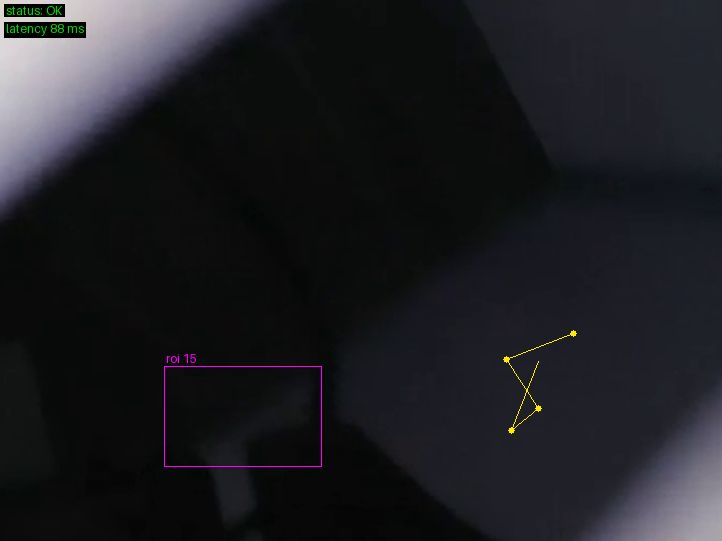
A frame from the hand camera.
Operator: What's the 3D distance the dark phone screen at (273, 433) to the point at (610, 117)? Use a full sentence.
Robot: The distance separating the dark phone screen at (273, 433) and the point at (610, 117) is roughly 1.9 in.
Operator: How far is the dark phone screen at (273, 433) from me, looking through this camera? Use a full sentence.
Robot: The range from the camera to the dark phone screen at (273, 433) is 4.1 in.
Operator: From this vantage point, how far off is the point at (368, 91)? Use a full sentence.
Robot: From the look of it, the point at (368, 91) is 4.0 in from the camera.
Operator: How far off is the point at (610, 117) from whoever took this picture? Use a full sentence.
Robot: The distance from the camera to the point at (610, 117) is 4.4 in.
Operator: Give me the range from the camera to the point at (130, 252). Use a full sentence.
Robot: Looking through the camera, the point at (130, 252) is about 3.7 in away.
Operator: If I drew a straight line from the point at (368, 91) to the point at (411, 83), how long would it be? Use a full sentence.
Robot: Measured point to point, the point at (368, 91) and the point at (411, 83) are 0.2 in apart.
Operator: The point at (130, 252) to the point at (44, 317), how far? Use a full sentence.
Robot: The point at (44, 317) lies at a distance from the point at (130, 252) of about 0.4 in.
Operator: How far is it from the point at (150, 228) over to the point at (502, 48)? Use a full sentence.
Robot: The actual distance between the point at (150, 228) and the point at (502, 48) is close to 1.5 in.
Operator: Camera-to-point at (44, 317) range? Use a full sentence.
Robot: The picture puts the point at (44, 317) at a depth of 3.6 in.
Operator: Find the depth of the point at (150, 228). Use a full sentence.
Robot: The point at (150, 228) lies at roughly 3.7 in from the camera.
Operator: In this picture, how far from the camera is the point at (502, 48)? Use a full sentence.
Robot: The point at (502, 48) is at a depth of 4.2 in.
